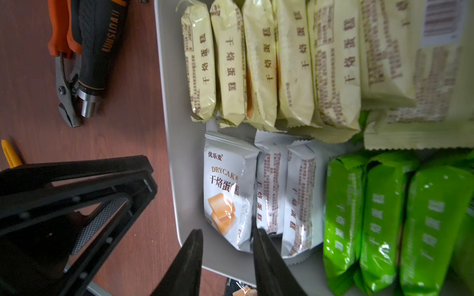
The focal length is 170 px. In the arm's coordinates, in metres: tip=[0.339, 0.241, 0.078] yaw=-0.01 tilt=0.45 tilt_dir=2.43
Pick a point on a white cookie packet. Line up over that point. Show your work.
White cookie packet: at (229, 191)
Where the gripper would land: (244, 215)
Error right in the picture ≈ -0.013 m
Error up in the picture ≈ 0.014 m
Picture right, in the arm's axes = (cos(yaw), sin(yaw)) = (cos(-0.01), sin(-0.01)) = (1.000, -0.010)
Picture up, in the arm's axes = (-sin(yaw), cos(yaw)) = (0.010, 1.000)
Move = error right * picture right + error up * picture up = -0.013 * (1.000, -0.010) + 0.014 * (0.010, 1.000) = (-0.013, 0.014) m
Goal = tip + move = (0.339, 0.241) + (-0.013, 0.014) = (0.326, 0.255) m
Distance to move = sqrt((-0.013)^2 + 0.014^2) = 0.019 m
Lined up already (within 0.02 m)? 0.019 < 0.02, so yes
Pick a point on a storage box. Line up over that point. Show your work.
Storage box: at (176, 164)
Where the gripper would land: (244, 215)
Error right in the picture ≈ -0.049 m
Error up in the picture ≈ 0.033 m
Picture right, in the arm's axes = (cos(yaw), sin(yaw)) = (cos(-0.01), sin(-0.01)) = (1.000, -0.010)
Picture up, in the arm's axes = (-sin(yaw), cos(yaw)) = (0.010, 1.000)
Move = error right * picture right + error up * picture up = -0.049 * (1.000, -0.010) + 0.033 * (0.010, 1.000) = (-0.049, 0.033) m
Goal = tip + move = (0.339, 0.241) + (-0.049, 0.033) = (0.290, 0.274) m
Distance to move = sqrt((-0.049)^2 + 0.033^2) = 0.059 m
Lined up already (within 0.02 m)? 0.059 >= 0.02, so no
